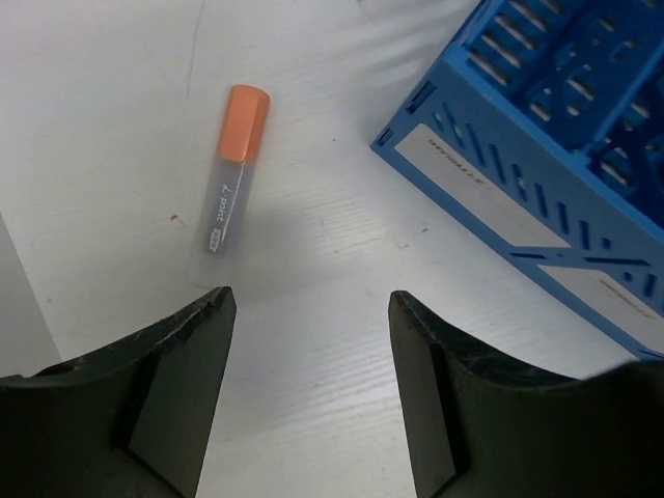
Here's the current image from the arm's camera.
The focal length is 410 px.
- To open up space between the gripper and the highlighter at pixel (233, 165), which way should the gripper move sideways?
= right
- which direction in depth does the blue slotted plastic file rack at pixel (529, 130) travel to get to the orange cap at pixel (247, 104): farther from the camera or closer to it?
= farther
- From the camera's viewpoint, does the highlighter at pixel (233, 165) sit closer or farther than the blue slotted plastic file rack at pixel (529, 130)?
= farther
